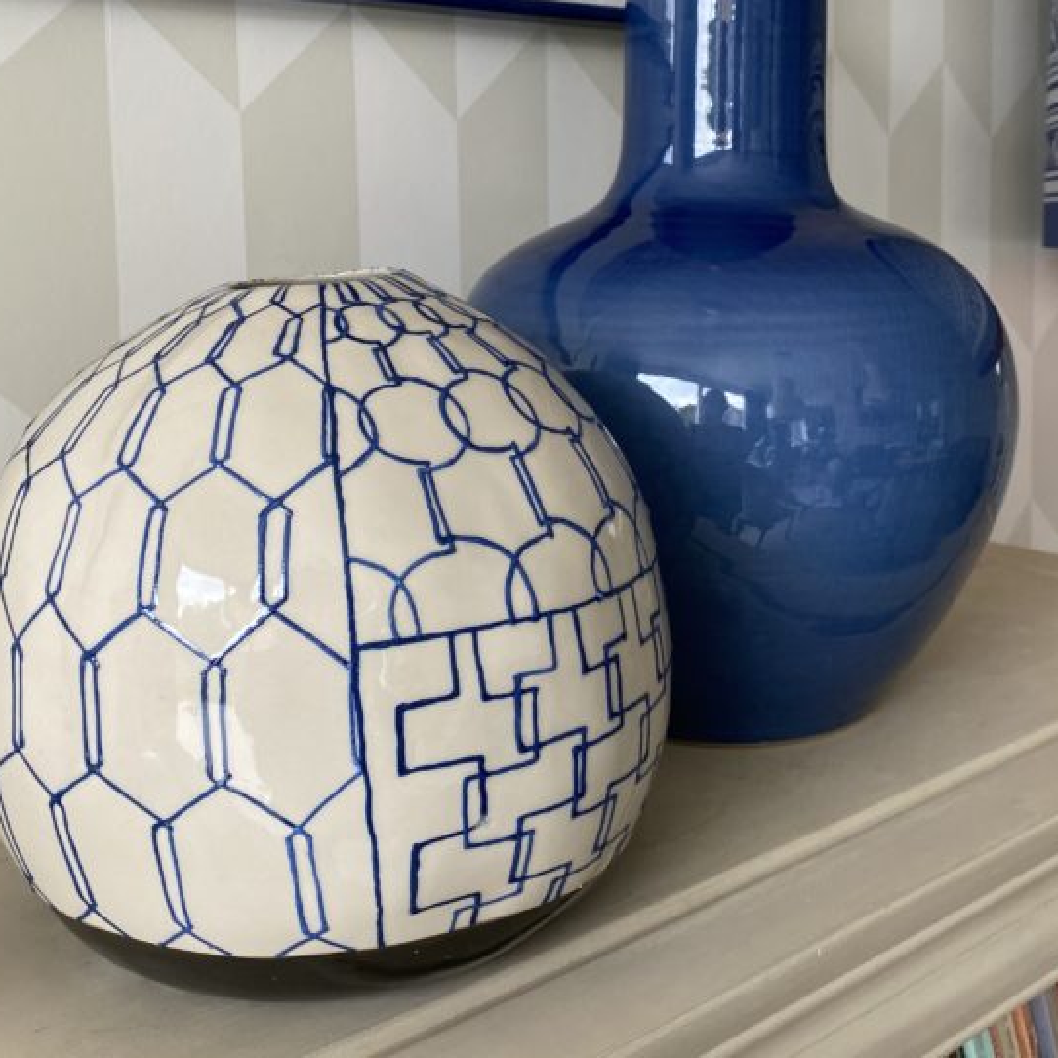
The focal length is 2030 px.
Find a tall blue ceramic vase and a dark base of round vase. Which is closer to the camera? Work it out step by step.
Tall blue ceramic vase: at (762, 323), depth ≈ 77.1 cm
Dark base of round vase: at (315, 967), depth ≈ 62.3 cm
Comparison: 62.3 < 77.1
Answer: dark base of round vase
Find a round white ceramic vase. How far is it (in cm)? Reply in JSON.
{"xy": [317, 635], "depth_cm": 60.0}
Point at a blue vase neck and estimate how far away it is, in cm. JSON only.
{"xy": [727, 22], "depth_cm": 83.2}
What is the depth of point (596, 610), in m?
0.64
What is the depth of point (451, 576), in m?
0.61
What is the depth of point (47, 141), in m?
0.83
